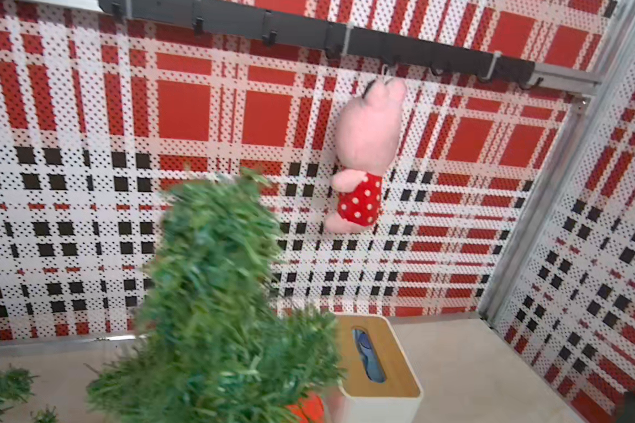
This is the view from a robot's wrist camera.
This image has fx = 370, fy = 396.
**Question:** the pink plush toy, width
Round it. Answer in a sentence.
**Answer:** The span of the pink plush toy from edge to edge is 8 cm.

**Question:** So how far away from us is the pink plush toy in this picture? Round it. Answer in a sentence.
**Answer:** The z-distance from the camera to the pink plush toy is 48 cm.

